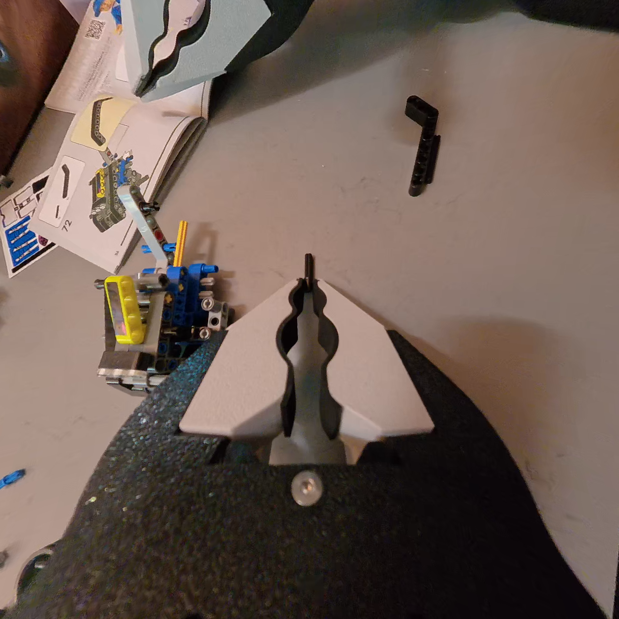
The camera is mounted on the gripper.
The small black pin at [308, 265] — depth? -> approx. 15 centimetres
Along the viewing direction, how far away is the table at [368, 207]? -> approx. 16 centimetres
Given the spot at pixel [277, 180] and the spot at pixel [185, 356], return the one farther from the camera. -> the spot at pixel [277, 180]
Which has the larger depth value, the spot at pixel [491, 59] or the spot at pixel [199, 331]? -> the spot at pixel [491, 59]
